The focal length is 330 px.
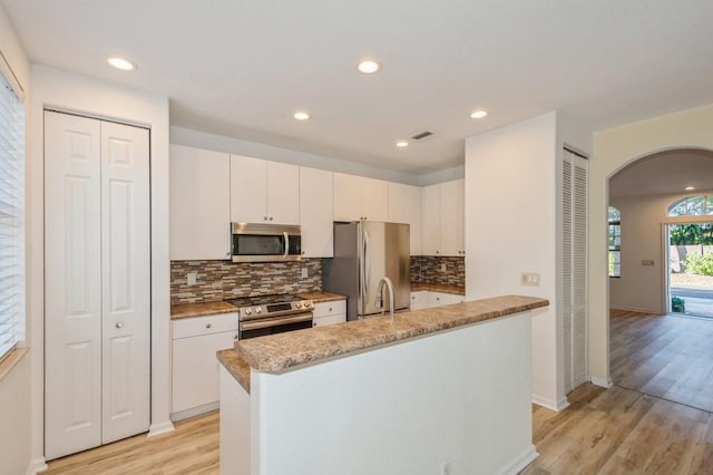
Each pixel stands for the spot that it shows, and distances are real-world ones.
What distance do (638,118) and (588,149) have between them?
0.45 metres

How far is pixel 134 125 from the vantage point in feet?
8.14

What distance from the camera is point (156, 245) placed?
253 centimetres

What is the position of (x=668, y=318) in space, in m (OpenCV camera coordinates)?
(6.30, 1.63, 6.73)

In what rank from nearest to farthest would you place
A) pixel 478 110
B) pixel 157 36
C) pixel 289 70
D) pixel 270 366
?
1. pixel 270 366
2. pixel 157 36
3. pixel 289 70
4. pixel 478 110

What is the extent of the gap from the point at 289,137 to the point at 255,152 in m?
0.48

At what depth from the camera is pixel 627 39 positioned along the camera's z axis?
6.10ft

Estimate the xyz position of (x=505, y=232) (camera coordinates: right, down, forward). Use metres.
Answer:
(1.44, -0.05, 3.23)

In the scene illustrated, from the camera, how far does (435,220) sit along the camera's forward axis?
15.3ft

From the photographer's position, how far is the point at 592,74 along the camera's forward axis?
7.39 feet

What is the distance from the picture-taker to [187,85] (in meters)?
2.42

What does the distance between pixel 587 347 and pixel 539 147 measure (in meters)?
2.15

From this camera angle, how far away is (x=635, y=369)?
12.7ft

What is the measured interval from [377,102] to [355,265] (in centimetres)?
172

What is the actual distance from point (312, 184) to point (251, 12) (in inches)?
86.5

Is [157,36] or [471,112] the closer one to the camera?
[157,36]

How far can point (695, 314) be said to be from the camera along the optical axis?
23.0ft

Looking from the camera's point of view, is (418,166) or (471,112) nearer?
(471,112)

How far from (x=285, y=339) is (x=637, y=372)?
441cm

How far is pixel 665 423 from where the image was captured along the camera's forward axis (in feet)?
8.82

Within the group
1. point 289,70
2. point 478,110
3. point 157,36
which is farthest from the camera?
point 478,110

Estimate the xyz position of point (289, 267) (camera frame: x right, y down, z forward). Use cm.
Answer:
(-81, 35, 400)

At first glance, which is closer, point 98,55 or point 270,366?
point 270,366
